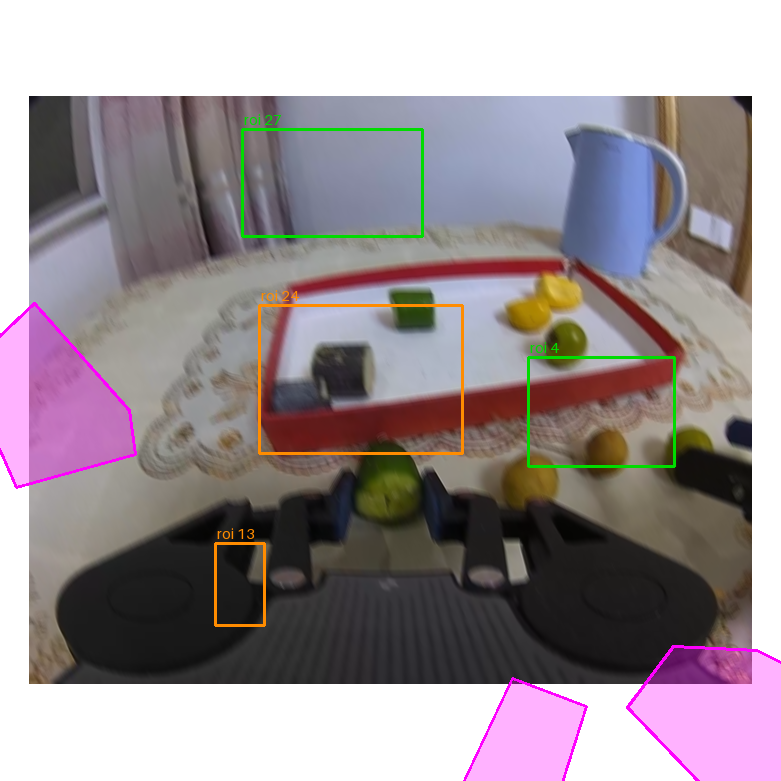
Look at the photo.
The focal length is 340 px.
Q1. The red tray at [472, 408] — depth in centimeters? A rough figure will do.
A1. 18

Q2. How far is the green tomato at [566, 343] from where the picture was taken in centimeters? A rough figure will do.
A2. 22

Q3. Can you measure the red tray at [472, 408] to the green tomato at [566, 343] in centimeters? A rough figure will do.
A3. 10

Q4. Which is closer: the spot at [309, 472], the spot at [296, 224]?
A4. spot at [309, 472]

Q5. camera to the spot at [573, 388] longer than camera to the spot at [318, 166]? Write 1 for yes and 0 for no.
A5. 0

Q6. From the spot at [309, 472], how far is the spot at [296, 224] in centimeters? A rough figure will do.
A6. 128

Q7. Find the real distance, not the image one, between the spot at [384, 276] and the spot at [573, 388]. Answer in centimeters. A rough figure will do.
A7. 21

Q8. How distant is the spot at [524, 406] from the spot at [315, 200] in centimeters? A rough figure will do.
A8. 125

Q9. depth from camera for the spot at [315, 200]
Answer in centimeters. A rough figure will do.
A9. 112

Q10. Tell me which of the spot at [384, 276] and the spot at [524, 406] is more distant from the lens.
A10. spot at [384, 276]

